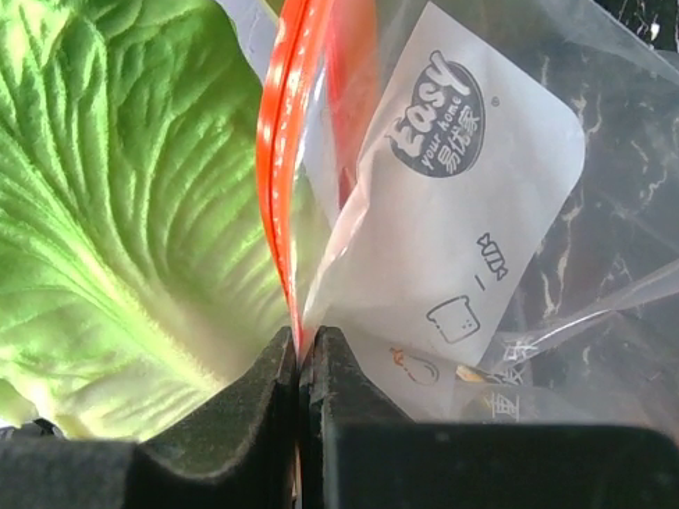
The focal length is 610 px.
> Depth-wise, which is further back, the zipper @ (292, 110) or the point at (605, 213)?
The point at (605, 213) is further.
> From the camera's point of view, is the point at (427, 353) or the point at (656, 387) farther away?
The more distant is the point at (656, 387).
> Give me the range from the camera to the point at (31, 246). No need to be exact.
15cm, roughly.
